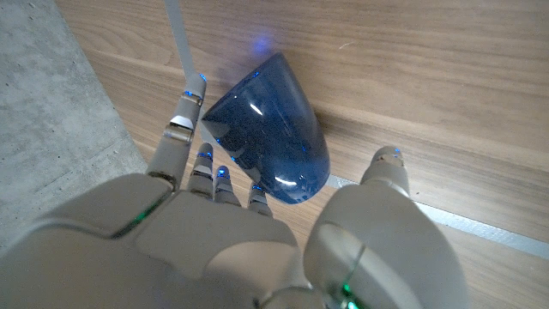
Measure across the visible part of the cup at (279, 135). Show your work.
Real size ≈ 7.3 cm
Edges: (242, 169), (310, 108)
Apparent size = √((310 - 242)² + (169 - 108)²) = 91 px
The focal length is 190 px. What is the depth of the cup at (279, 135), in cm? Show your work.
Distance from the camera = focal length × real size / apparent size = 190 × 7.3 / 91 = 15.2 cm
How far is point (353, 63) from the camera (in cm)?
15.1
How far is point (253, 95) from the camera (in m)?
0.128
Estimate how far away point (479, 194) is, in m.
0.168
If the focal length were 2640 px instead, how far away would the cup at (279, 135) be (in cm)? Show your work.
Distance from the camera = focal length × real size / apparent size = 2640 × 7.3 / 91 = 211.8 cm
